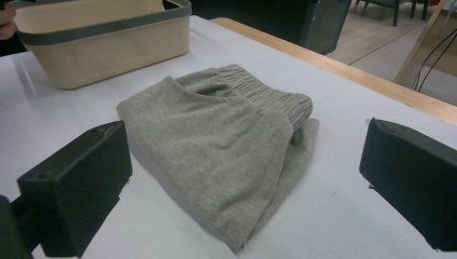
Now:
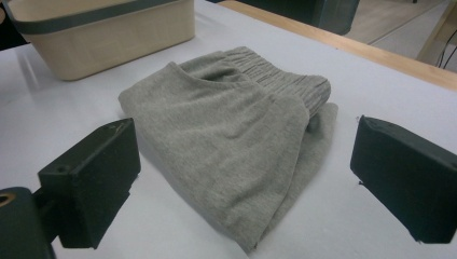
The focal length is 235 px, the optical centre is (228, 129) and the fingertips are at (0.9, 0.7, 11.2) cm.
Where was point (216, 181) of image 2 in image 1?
[207, 187]
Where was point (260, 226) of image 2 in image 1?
[247, 228]
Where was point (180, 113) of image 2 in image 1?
[175, 124]
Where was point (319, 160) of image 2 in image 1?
[301, 170]
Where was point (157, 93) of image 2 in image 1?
[154, 104]
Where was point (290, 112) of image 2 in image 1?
[276, 126]
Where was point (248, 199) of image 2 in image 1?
[236, 204]
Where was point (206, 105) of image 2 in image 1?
[199, 117]
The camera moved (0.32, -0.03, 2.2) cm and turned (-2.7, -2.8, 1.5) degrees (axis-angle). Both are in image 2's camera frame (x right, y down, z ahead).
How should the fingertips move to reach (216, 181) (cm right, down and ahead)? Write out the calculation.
Match in image 1: (207, 187)
Lens distortion: small
Corrected for the turn = (207, 187) rotated by (2.7, 2.8, -1.5) degrees = (220, 176)
Shift in y = 176 − 181 = -5 px, too small to triangulate
Depth ≈ 20.2 cm
Right of the camera = (x − centre x) × depth ÷ focal length = (216 − 228) × 20.2 ÷ 235 = -1.0 cm
Down from the camera = (y − centre y) × depth ÷ focal length = (181 − 129) × 20.2 ÷ 235 = 4.5 cm
From the fingertips = (right, down, depth) − fingertips = (-1.0, 4.5, 20.2) − (0.9, 0.7, 11.2) = (-1.9, 3.8, 9.0) cm
Between the fingers? no
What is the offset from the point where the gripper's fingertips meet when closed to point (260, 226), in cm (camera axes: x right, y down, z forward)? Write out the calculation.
Match in image 1: (247, 228)
Lens distortion: small, but the parallax is too slight for a reliable depth
Depth ≈ 17.8 cm
Right of the camera = (x − centre x) × depth ÷ focal length = (260 − 228) × 17.8 ÷ 235 = 2.4 cm
Down from the camera = (y − centre y) × depth ÷ focal length = (226 − 129) × 17.8 ÷ 235 = 7.3 cm
From the fingertips = (right, down, depth) − fingertips = (2.4, 7.3, 17.8) − (0.9, 0.7, 11.2) = (1.5, 6.6, 6.6) cm
Between the fingers? no
